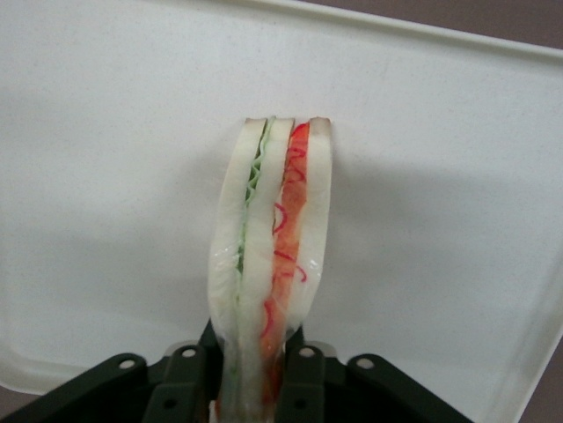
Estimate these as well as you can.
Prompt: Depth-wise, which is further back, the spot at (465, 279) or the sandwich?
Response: spot at (465, 279)

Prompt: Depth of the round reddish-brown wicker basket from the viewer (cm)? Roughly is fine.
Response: not in the image

